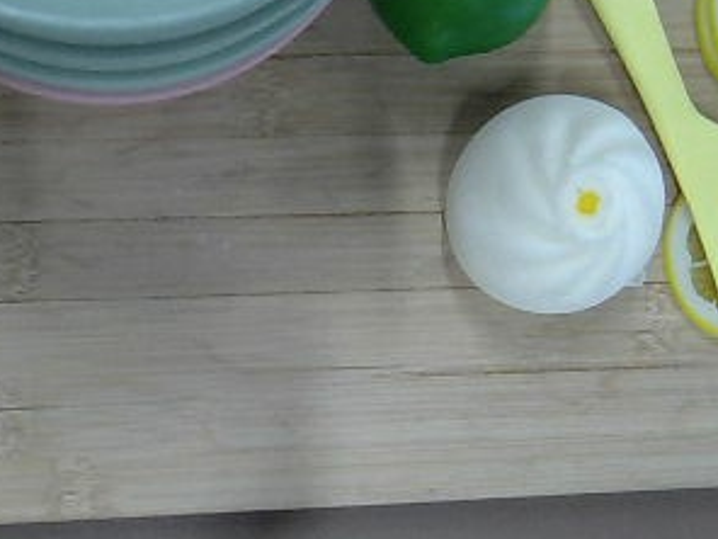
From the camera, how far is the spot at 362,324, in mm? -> 329 millimeters
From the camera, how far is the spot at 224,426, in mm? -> 321 millimeters
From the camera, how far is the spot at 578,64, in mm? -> 341 millimeters
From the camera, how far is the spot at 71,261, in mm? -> 312 millimeters
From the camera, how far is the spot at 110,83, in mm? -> 237 millimeters
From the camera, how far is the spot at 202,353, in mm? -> 320 millimeters
